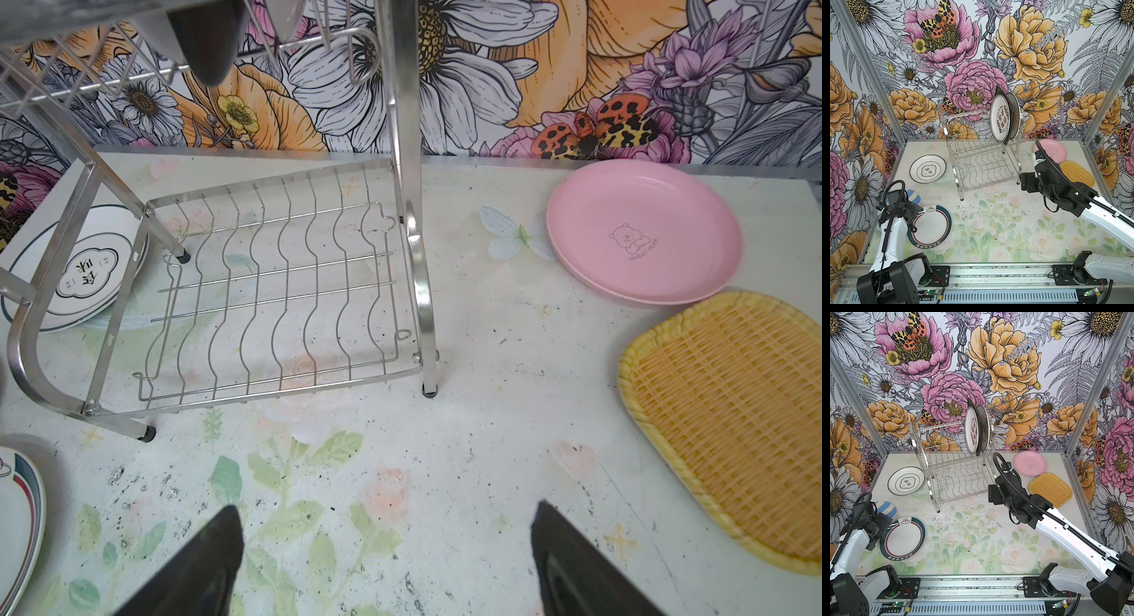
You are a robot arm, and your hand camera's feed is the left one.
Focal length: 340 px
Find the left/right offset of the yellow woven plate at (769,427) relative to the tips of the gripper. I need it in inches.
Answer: Roughly 13 in right for the yellow woven plate at (769,427).
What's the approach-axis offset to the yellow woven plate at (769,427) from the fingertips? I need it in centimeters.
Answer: Estimated 16 cm.
